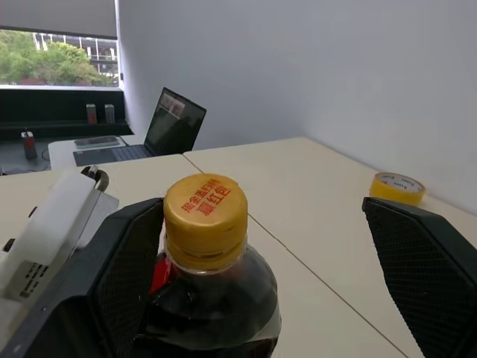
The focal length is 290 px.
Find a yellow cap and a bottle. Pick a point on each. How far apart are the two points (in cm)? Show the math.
Yellow cap: pixel (204, 204), depth ~ 8.7 cm
Bottle: pixel (212, 305), depth ~ 8.9 cm
Difference across the image ~ 3.1 cm
Depth difference = 8.9 - 8.7 = 0.2 cm
Total distance = sqrt(difference across the image**2 + depth difference**2) = sqrt(3.1**2 + 0.2**2) = 3.1 cm
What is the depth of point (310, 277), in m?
0.342
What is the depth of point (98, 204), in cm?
10.4
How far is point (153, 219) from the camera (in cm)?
8.1
